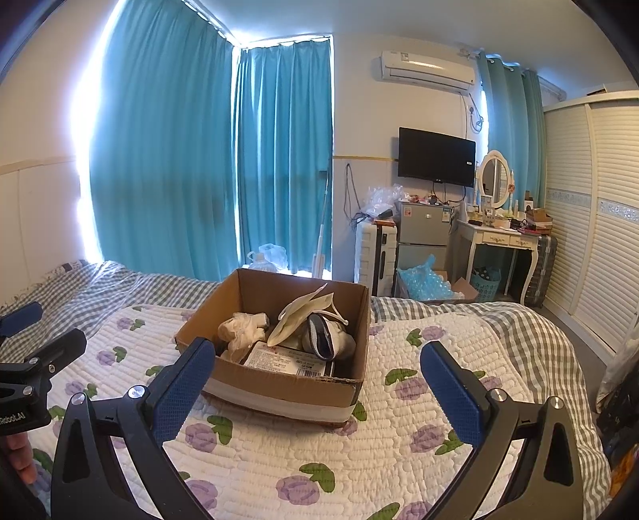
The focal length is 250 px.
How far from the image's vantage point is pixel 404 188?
1.906 meters

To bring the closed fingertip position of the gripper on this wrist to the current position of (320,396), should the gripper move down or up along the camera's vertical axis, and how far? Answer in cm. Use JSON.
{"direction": "down", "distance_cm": 9.6}

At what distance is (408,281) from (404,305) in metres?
1.049

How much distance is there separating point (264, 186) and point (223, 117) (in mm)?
773

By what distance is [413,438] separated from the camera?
238mm

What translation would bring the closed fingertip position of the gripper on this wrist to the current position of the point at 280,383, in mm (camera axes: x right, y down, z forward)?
(-39, 80, 100)

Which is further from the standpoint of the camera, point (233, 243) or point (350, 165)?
point (233, 243)

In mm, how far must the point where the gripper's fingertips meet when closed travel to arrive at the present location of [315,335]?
172

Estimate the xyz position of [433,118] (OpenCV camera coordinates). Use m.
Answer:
(1.001, -1.305, 1.687)

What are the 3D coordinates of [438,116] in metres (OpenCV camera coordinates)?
(1.053, -1.335, 1.671)

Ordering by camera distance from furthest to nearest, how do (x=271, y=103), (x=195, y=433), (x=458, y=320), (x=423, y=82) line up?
(x=271, y=103)
(x=423, y=82)
(x=458, y=320)
(x=195, y=433)

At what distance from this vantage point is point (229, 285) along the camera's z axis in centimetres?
37.3

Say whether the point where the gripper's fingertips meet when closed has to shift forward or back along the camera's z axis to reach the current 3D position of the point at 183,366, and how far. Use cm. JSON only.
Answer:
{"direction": "back", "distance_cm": 5.2}

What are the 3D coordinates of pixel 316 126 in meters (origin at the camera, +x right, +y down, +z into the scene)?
(-0.012, -1.275, 1.958)

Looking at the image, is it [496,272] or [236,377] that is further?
[496,272]

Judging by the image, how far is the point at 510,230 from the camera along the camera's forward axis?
1.538 metres

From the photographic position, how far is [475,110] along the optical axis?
159.2cm

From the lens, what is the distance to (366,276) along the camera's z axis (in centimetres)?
183.6

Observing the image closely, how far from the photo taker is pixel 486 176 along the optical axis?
1696mm

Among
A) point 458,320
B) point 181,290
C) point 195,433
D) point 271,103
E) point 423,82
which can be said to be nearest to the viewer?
point 195,433

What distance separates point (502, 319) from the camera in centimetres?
33.7

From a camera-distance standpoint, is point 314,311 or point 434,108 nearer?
point 314,311

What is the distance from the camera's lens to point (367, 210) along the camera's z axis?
1.855 metres

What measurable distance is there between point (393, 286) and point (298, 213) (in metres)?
1.059

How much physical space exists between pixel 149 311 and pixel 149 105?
125.9 cm

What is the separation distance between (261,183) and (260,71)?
117.2 centimetres

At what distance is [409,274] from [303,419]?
1.411 m
